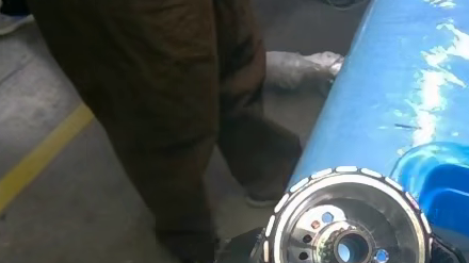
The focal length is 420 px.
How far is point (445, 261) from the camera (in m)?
0.082
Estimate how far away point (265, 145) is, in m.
0.955
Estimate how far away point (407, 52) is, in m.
0.322
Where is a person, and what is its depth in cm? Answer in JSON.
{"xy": [161, 75], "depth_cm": 58.4}
